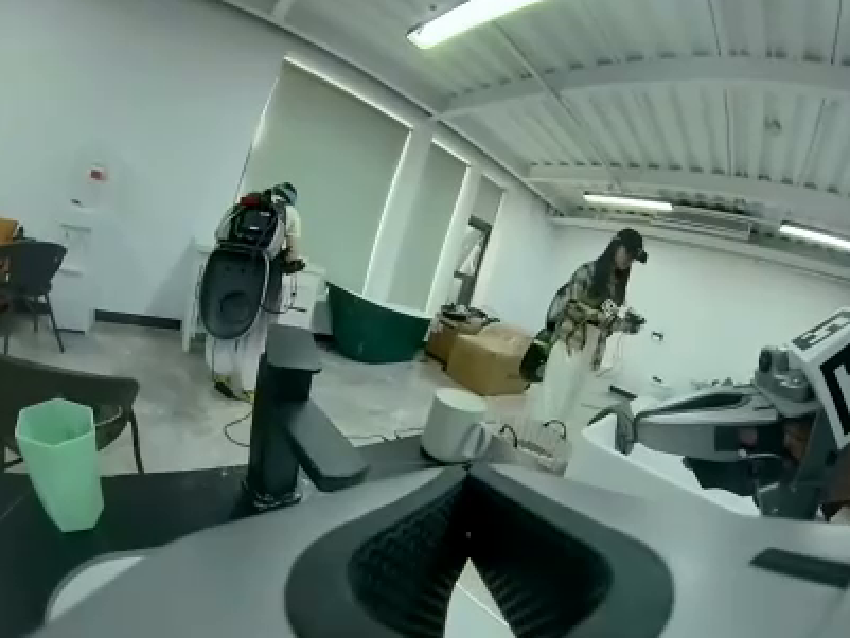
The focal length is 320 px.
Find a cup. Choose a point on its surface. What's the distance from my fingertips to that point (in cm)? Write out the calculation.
Where the fingertips would meet: pixel (479, 457), depth ≈ 11.0 cm
Cup: pixel (456, 439), depth ≈ 45.0 cm
Forward = object depth − fingertip depth = 45.0 − 11.0 = 34.0 cm
Right of the fingertips ≈ -0.8 cm
Down from the fingertips ≈ 13.7 cm
Straight-line distance = √(forward² + right² + down²) = √(34.0² + (-0.8)² + 13.7²) = 36.7 cm
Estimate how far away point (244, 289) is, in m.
1.413
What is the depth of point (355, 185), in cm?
311.9
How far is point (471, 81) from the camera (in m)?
2.710
